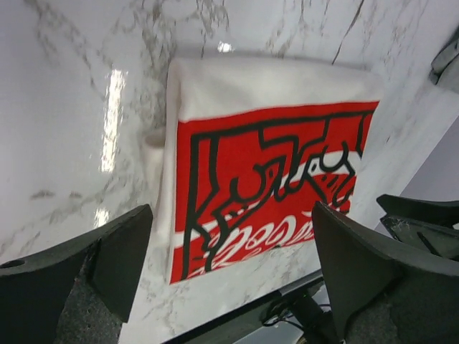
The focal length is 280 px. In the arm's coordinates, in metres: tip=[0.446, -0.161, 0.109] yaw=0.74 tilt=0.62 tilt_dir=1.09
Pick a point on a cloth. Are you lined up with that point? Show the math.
Cloth: at (267, 132)
Going straight down, the gripper lands at: (171, 144)
Offset right in the picture: about 0.084 m
Offset up in the picture: about -0.015 m, after correcting for the viewing angle (in raw pixels, the point is above the landing spot)
Picture right, in the arm's axes = (cos(yaw), sin(yaw)) = (cos(0.74), sin(0.74)) = (0.738, 0.674)
Picture up, in the arm's axes = (-sin(yaw), cos(yaw)) = (-0.674, 0.738)
Move = offset right * picture right + offset up * picture up = 0.084 * (0.738, 0.674) + (-0.015) * (-0.674, 0.738) = (0.072, 0.046) m
New position = tip + move = (0.446, -0.161) + (0.072, 0.046) = (0.518, -0.115) m
Length of the move = sqrt(0.072^2 + 0.046^2) = 0.085 m
Lined up (within 0.02 m)? 0.085 >= 0.02, so no
